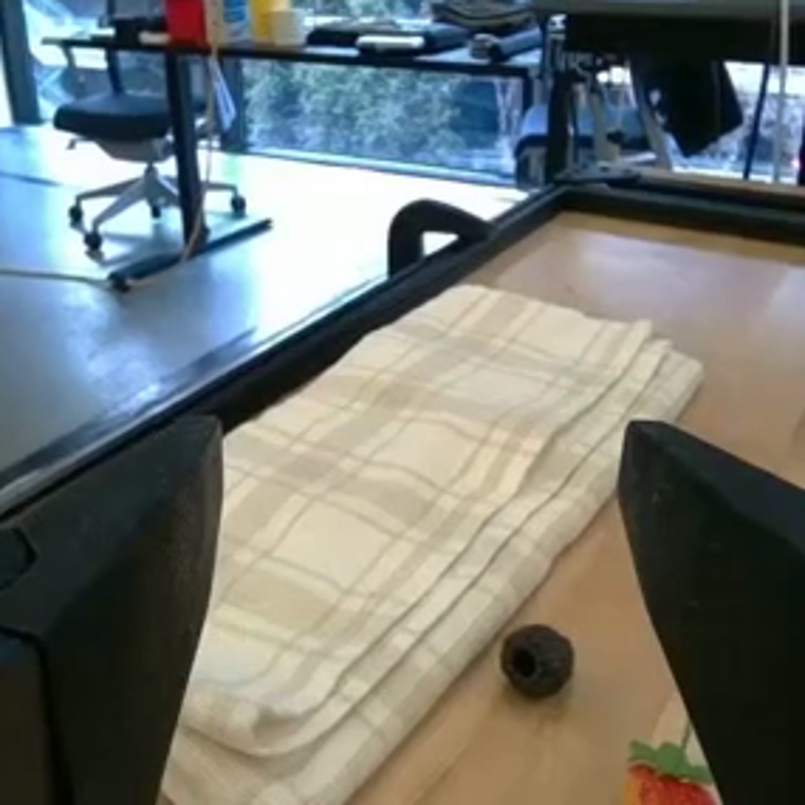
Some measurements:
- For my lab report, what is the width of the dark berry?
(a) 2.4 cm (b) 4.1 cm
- (a) 2.4 cm
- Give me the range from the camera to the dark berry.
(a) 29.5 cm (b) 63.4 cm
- (a) 29.5 cm
